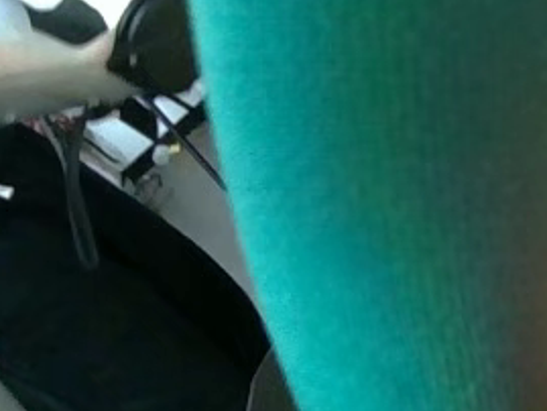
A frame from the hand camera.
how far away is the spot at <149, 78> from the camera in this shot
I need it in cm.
Roughly 37.5 cm.
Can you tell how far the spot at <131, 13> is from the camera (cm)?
Roughly 36.1 cm.
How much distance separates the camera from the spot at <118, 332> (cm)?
Roughly 94.5 cm.
